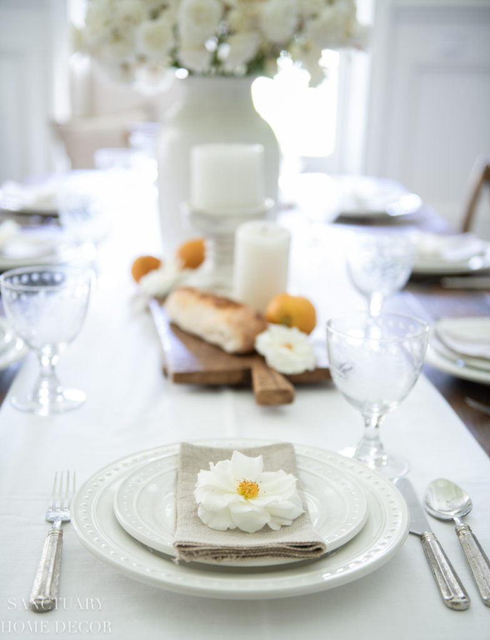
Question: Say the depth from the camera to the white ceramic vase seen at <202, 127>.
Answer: about 170.7 centimetres

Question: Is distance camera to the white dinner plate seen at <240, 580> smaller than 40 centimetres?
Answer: no

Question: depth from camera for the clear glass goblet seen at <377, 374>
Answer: about 100.0 centimetres

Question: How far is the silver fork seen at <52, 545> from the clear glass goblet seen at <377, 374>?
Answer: about 35.2 centimetres

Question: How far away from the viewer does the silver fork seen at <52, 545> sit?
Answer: about 84.9 centimetres

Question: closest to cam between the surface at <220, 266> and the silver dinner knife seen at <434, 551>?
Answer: the silver dinner knife seen at <434, 551>

